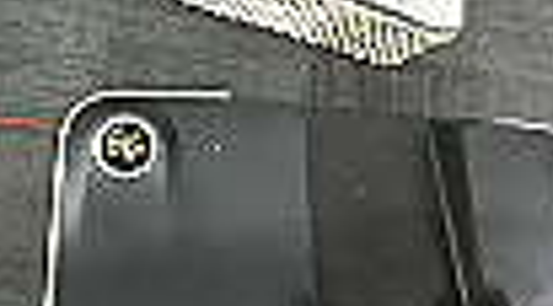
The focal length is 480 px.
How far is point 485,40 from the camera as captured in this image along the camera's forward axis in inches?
36.78

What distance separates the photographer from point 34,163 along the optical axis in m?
0.63

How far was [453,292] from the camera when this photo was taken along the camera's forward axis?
522 millimetres

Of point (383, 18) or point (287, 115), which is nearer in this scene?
point (287, 115)

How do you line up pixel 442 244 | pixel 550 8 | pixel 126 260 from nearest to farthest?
pixel 126 260 < pixel 442 244 < pixel 550 8

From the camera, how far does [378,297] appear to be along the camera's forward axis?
1.623 ft

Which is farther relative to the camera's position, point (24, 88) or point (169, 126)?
point (24, 88)

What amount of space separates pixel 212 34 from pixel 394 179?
0.37 metres

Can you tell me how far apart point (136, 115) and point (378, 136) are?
0.28 meters

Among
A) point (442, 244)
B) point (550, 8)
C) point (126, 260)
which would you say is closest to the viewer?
point (126, 260)

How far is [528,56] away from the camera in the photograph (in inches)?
38.08

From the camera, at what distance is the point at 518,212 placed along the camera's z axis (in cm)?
54.3

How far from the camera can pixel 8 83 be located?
0.63 meters

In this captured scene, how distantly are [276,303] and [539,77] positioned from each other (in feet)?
2.61

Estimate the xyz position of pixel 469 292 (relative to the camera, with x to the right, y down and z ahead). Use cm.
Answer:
(20.6, 14.9, 51.9)

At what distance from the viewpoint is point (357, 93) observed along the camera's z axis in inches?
32.38

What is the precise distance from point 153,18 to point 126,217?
16.09 inches

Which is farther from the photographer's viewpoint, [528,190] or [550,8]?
[550,8]

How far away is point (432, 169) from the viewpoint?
57.0cm

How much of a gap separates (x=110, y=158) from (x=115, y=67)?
32.6 centimetres

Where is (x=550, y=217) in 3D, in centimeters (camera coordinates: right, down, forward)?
(30.7, 7.3, 55.4)

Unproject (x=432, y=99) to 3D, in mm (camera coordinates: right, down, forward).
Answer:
(276, -95, 875)

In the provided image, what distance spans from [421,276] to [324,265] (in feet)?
0.37
